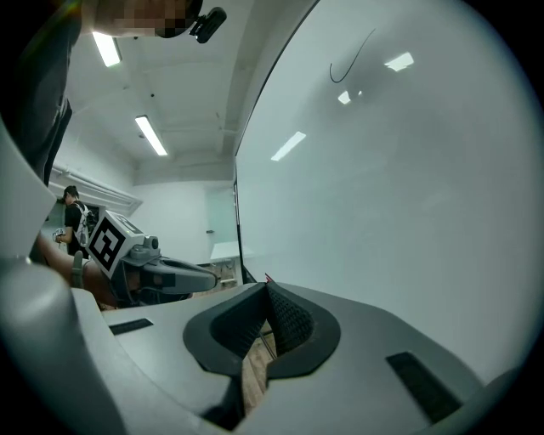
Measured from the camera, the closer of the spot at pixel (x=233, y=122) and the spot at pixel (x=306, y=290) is the spot at pixel (x=306, y=290).
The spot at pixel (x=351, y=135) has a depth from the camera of 0.15 m.
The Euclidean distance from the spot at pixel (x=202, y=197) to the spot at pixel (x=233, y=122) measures 1.85 m.
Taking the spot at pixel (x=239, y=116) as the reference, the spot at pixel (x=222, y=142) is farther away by 0.52 m.
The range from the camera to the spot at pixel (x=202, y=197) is 2.91 m.
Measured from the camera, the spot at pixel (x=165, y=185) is 2.60 m away.
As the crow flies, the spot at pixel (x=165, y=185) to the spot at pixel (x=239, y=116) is 2.37 m.
